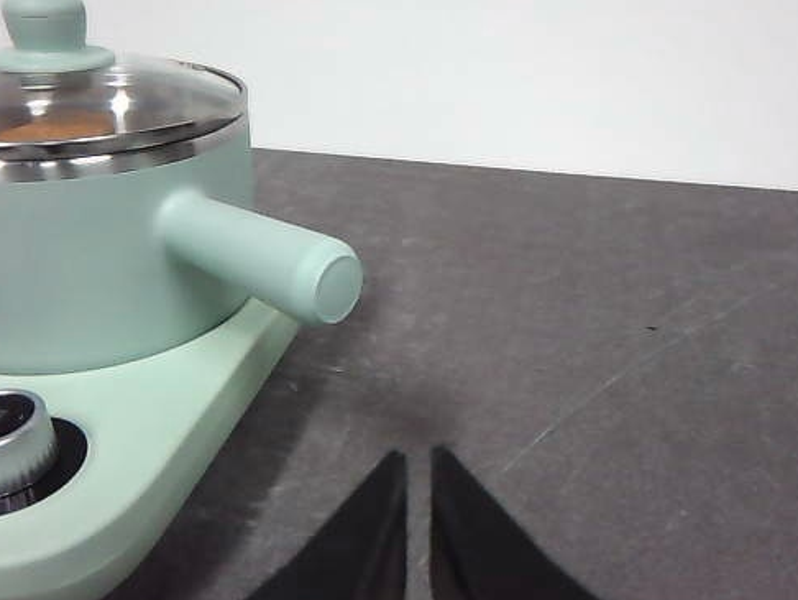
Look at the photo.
the handle at [306, 273], width
A rough figure will do. Answer: Roughly 27 millimeters
Please report the distance between the lens and the handle at [306, 273]. A rough figure will do. Answer: Roughly 245 millimeters
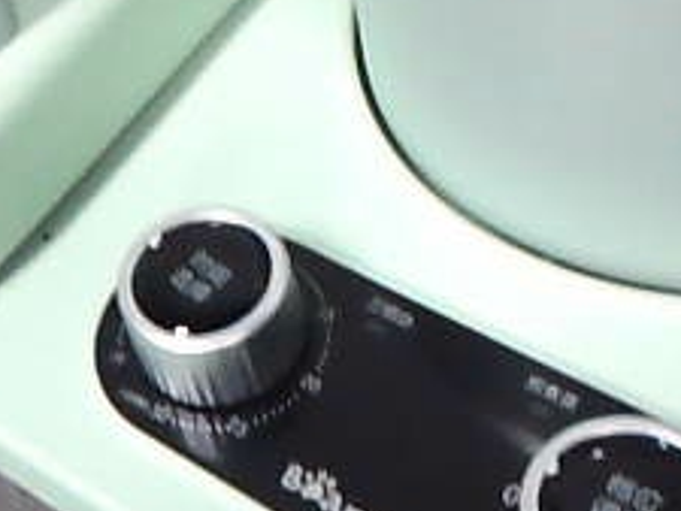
the dial at [207, 285], width
A rough figure will do. Answer: Roughly 32 millimeters
Please report the distance between the lens and the dial at [207, 285]. A rough figure will do. Answer: Roughly 249 millimeters
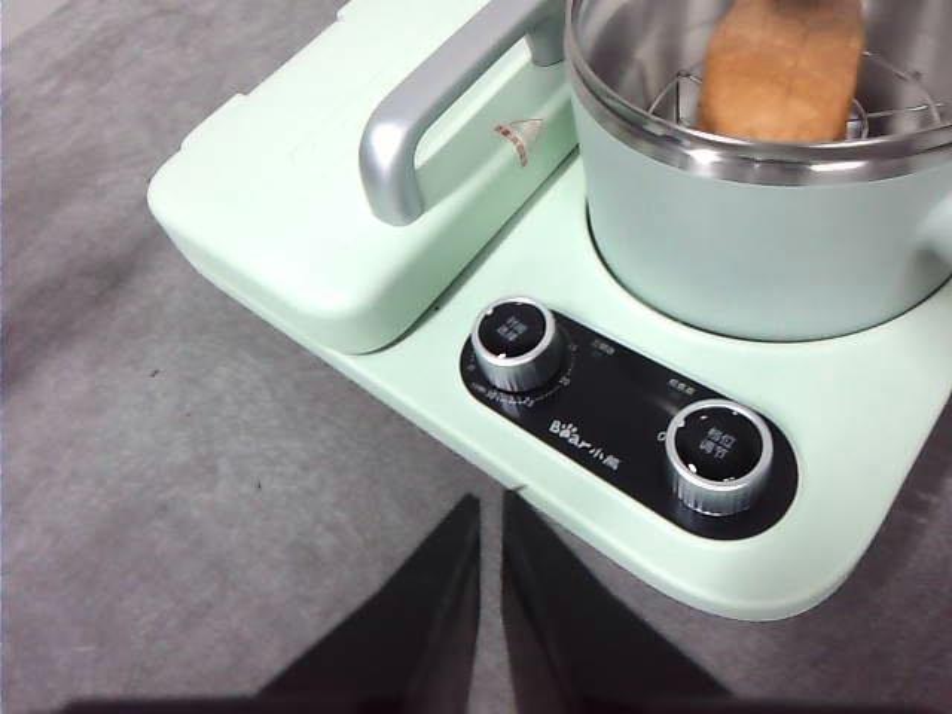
Please report the distance between the lens and the handle at [427, 92]. A rough figure will do. Answer: Roughly 261 millimeters
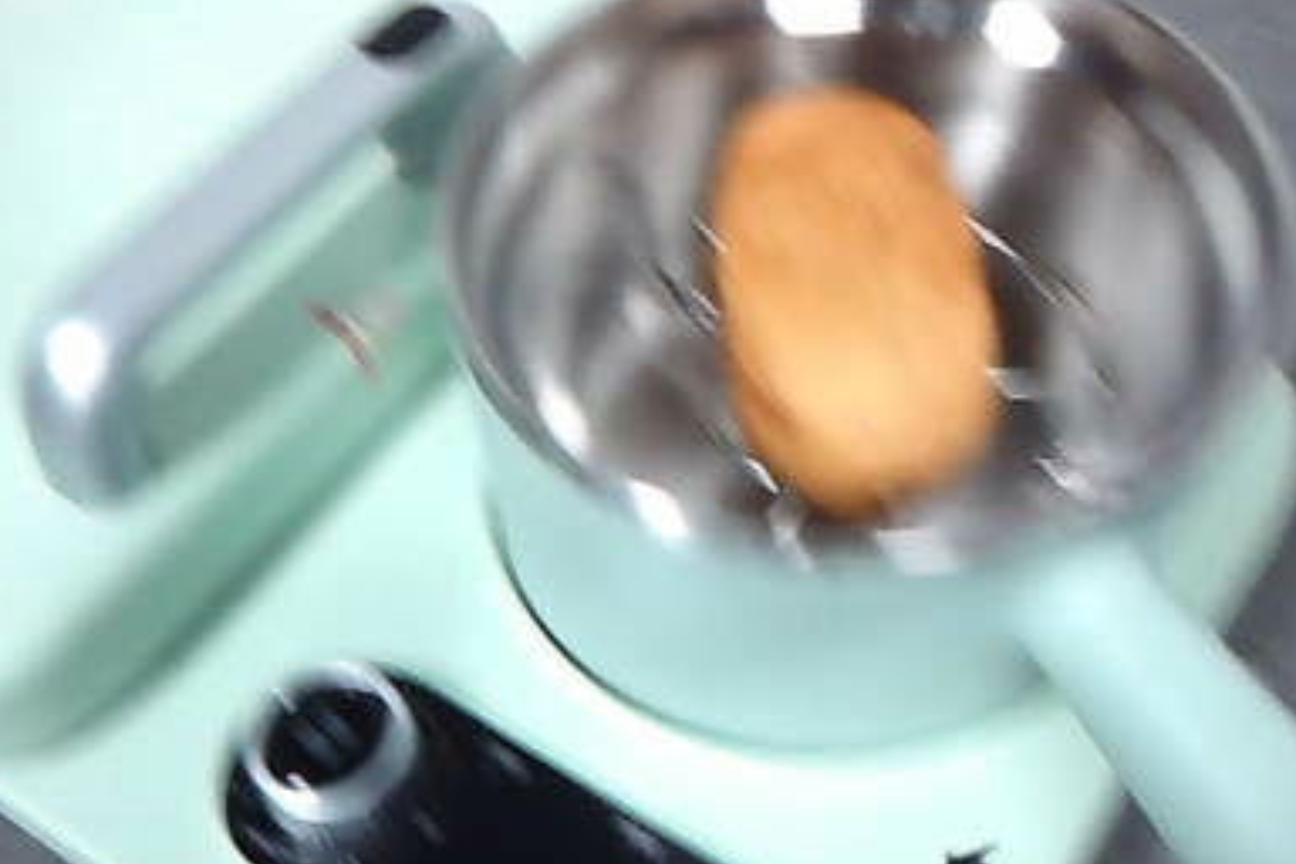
Please report the distance between the lens and the orange-brown potato. A rough figure will do. Answer: Roughly 276 millimeters
